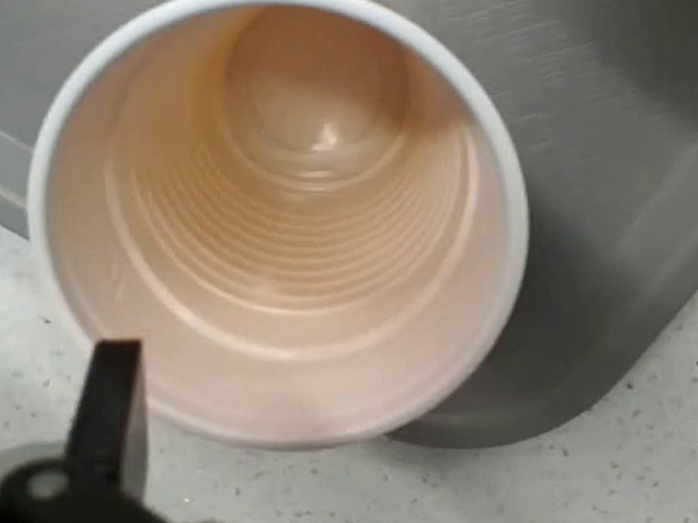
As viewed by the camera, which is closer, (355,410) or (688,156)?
(355,410)

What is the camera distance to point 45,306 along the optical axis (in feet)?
1.11

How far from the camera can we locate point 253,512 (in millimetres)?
365

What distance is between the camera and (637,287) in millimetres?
315

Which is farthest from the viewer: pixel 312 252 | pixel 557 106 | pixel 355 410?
pixel 557 106

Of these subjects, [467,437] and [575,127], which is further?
[467,437]

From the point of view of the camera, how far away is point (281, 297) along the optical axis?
0.25m

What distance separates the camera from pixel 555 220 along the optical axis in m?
0.32

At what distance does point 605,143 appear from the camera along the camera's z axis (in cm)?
30.6

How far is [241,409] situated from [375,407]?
2.8 cm

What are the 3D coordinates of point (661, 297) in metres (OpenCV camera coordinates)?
(0.088, 0.010, 0.310)

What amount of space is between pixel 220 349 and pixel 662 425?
17.2 cm

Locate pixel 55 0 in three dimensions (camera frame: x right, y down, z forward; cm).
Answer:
(-8.5, -7.6, 29.6)

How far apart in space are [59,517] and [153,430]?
0.844 feet

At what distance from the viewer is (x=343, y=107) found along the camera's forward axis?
30.2 centimetres

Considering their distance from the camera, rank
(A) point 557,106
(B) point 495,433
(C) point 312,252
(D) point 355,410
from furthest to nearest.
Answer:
(B) point 495,433
(A) point 557,106
(C) point 312,252
(D) point 355,410

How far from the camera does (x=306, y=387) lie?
0.23m

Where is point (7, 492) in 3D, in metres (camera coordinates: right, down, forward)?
(-0.036, 0.025, 0.108)

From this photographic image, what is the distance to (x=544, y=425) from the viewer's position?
0.33 m

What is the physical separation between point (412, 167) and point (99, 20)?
0.10m

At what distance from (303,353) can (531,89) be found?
11.2 cm

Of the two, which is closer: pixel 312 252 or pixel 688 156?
pixel 312 252

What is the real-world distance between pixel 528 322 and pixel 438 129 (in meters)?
0.08
